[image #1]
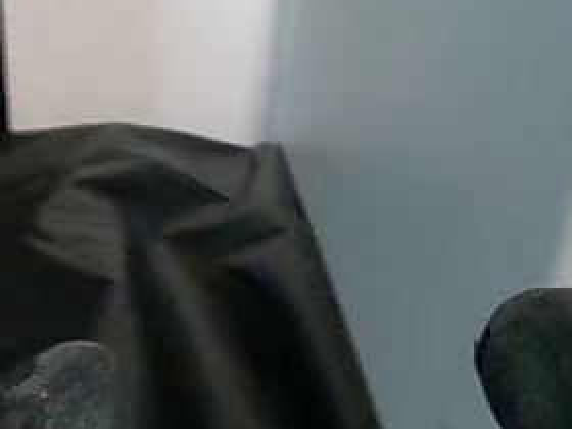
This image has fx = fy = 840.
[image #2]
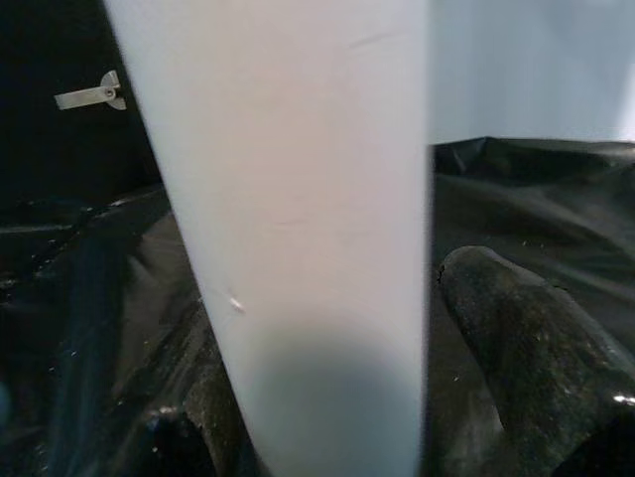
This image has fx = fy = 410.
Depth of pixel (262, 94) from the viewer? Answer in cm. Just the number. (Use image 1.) 72.0
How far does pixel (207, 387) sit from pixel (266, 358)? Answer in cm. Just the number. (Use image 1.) 3.4
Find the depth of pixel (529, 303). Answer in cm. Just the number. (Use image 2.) 6.9
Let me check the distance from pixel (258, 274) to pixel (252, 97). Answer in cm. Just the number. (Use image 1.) 31.9
